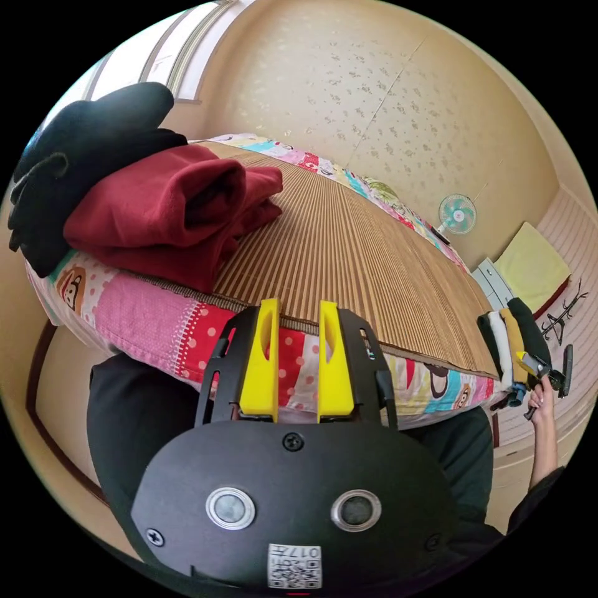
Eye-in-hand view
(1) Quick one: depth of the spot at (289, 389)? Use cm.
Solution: 18.5 centimetres
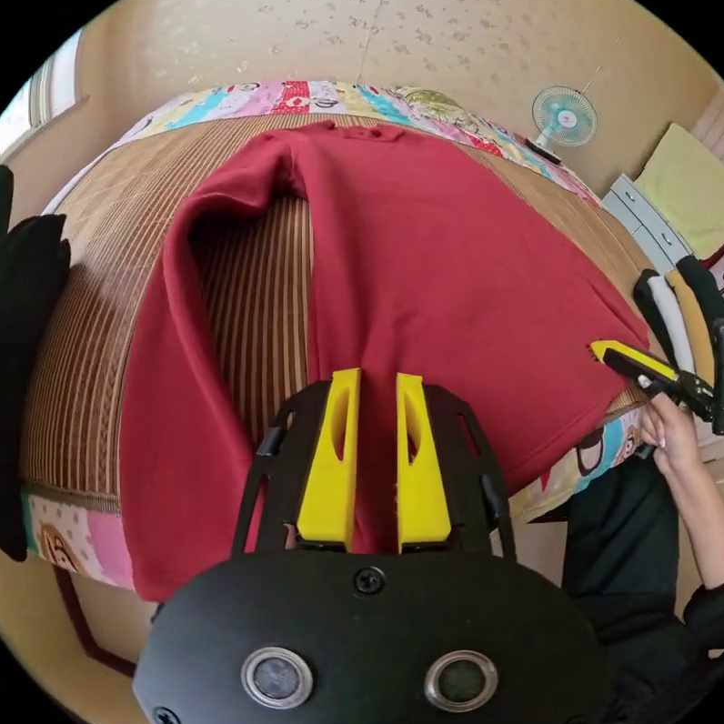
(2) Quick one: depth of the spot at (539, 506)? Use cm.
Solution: 22.9 centimetres
